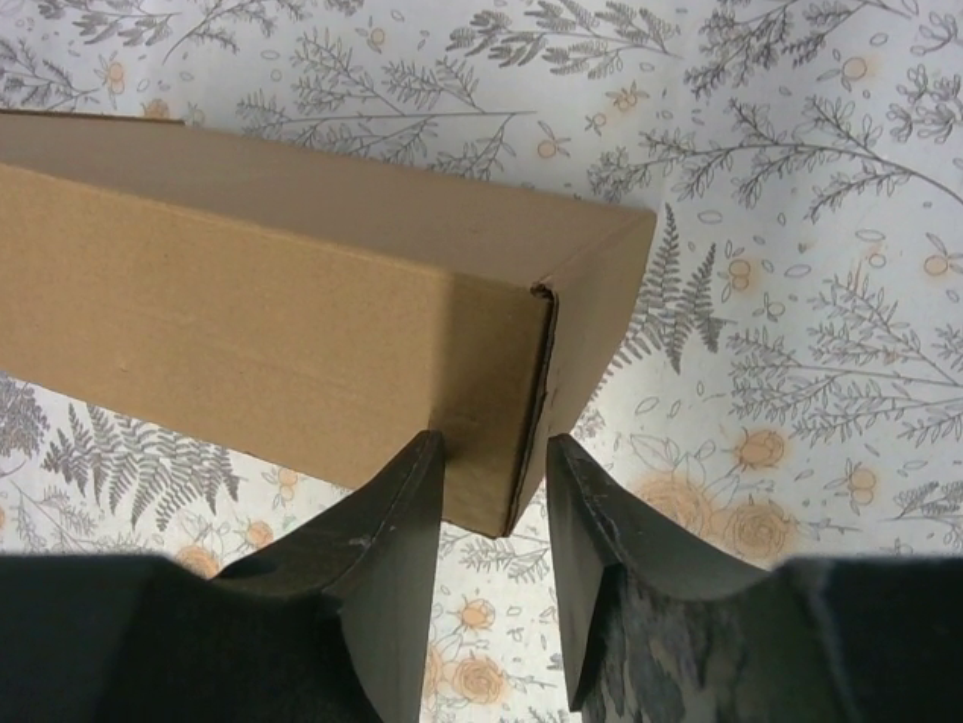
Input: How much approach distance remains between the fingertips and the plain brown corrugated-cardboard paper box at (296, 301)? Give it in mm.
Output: ~25 millimeters.
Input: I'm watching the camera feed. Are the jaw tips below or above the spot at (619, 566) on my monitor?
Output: Above.
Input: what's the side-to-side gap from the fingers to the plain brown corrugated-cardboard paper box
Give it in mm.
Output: Left by 45 millimeters.
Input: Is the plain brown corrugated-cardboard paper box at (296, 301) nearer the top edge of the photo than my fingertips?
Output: Yes.
